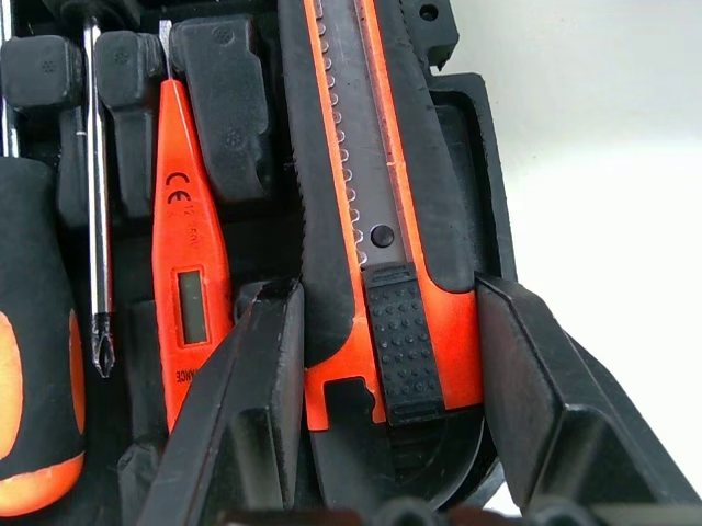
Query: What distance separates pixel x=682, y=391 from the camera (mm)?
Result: I'd estimate 117 millimeters.
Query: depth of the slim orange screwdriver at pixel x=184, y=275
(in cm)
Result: I'd estimate 10 centimeters.
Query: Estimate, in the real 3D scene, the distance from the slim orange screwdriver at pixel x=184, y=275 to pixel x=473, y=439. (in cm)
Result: Approximately 7 centimeters.
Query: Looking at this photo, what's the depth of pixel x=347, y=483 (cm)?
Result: Maybe 9 centimeters.
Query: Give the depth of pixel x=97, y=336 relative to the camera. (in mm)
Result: It's roughly 99 millimeters from the lens.
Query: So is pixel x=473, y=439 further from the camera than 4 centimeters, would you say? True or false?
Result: True.
